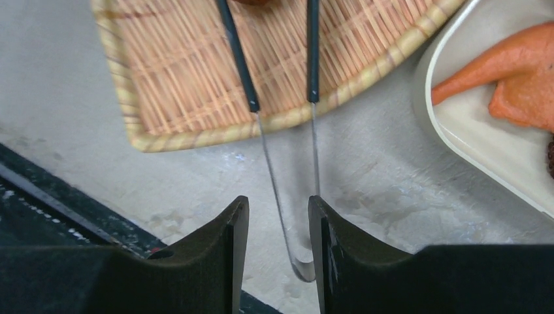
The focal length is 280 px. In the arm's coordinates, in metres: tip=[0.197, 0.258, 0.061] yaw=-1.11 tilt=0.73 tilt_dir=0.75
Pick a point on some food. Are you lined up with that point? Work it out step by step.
Food: pixel (514, 65)
Going straight down, the gripper lands at: (297, 190)
Offset right in the picture ≈ 0.111 m
Offset up in the picture ≈ 0.072 m
Picture right, in the arm's axes = (cos(yaw), sin(yaw)) = (cos(-1.11), sin(-1.11)) = (0.445, -0.896)
Picture up, in the arm's axes = (-sin(yaw), cos(yaw)) = (0.896, 0.445)
Move = offset right × picture right + offset up × picture up = 0.111 × (0.445, -0.896) + 0.072 × (0.896, 0.445) = (0.114, -0.067) m
Target = tip + move = (0.197, 0.258) + (0.114, -0.067) = (0.311, 0.191) m
Length of the move = √(0.114² + (-0.067)²) = 0.132 m
Lined up (within 0.02 m)? 0.132 ≥ 0.02, so no
